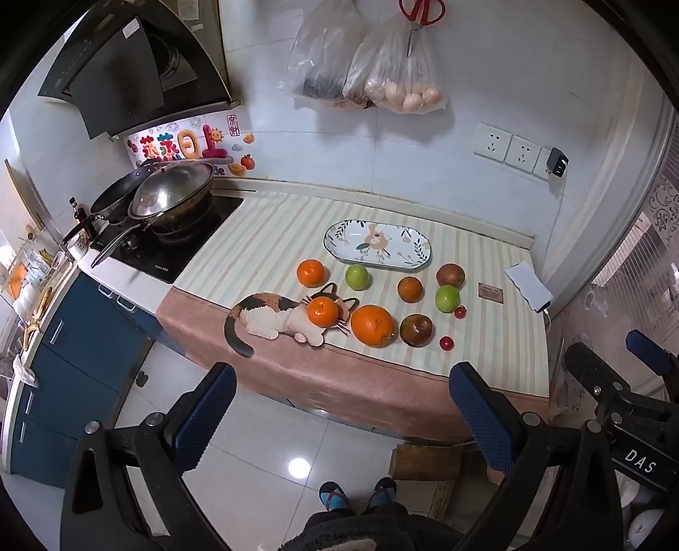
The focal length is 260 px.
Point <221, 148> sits 76.9 cm from the camera.
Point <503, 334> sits 51.4 cm from the camera.
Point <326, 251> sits 67.2 cm from the camera.
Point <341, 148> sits 67.3 cm from the camera.
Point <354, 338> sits 52.2 cm from the camera.
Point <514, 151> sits 48.9 cm from the camera.
